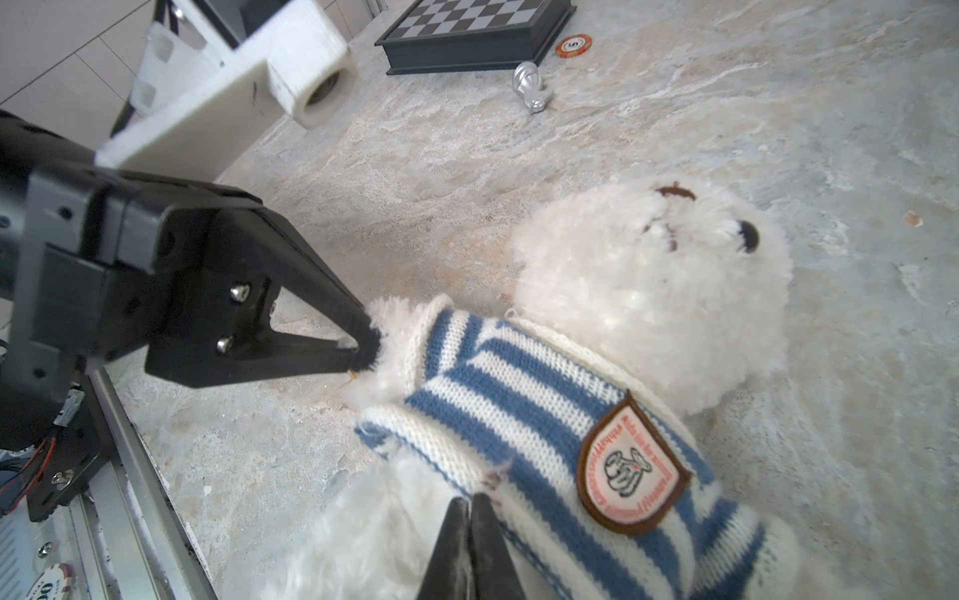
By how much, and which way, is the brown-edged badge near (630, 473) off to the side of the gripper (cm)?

5.2 centimetres right.

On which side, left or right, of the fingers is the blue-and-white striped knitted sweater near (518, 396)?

Right.

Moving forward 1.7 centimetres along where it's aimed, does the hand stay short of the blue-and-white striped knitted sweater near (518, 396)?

Yes.

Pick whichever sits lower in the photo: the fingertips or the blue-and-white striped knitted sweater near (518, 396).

The fingertips.

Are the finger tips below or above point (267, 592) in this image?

Above.

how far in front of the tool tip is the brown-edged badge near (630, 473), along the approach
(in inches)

Approximately 0.4 inches.

